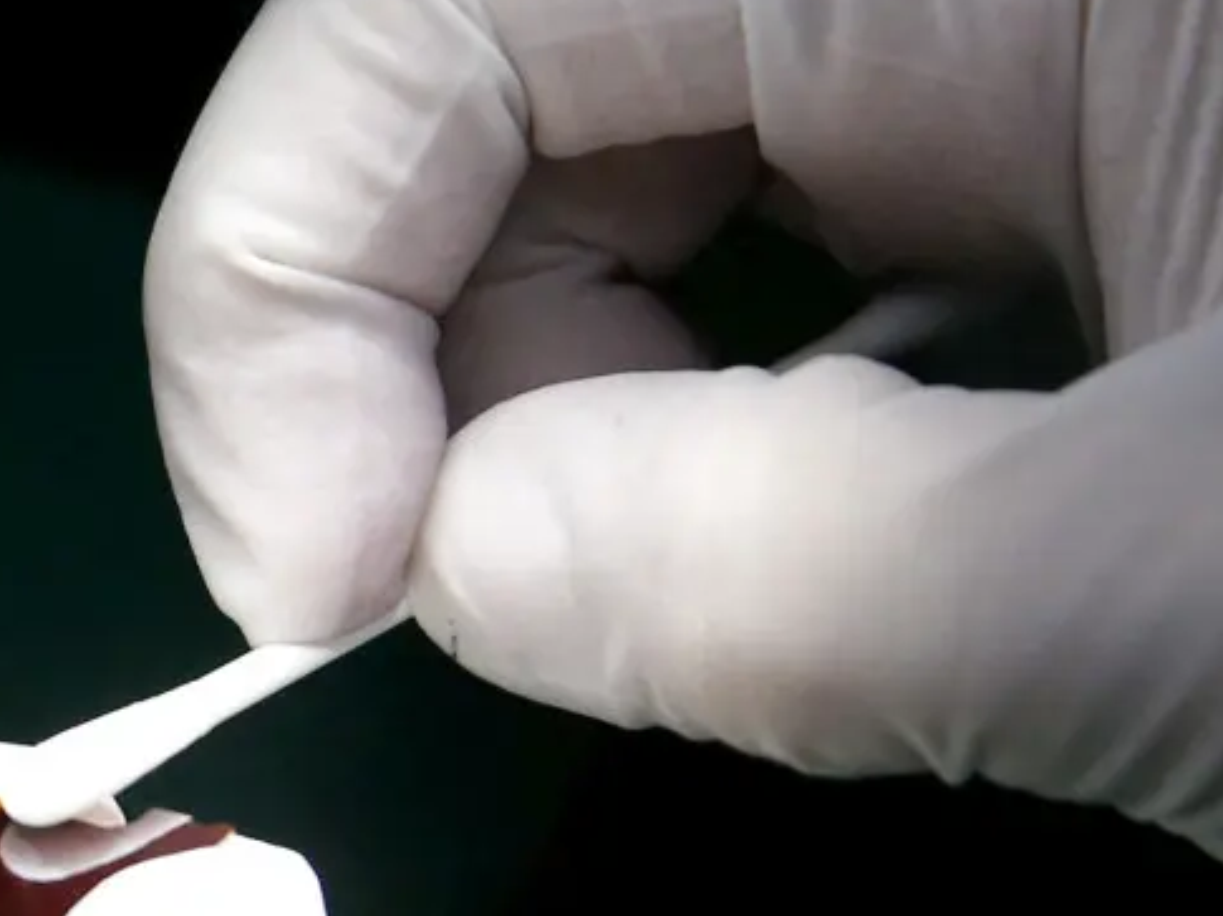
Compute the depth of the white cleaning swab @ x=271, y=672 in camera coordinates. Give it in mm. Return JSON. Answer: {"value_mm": 229}
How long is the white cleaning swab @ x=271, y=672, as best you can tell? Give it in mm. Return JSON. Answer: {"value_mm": 73}
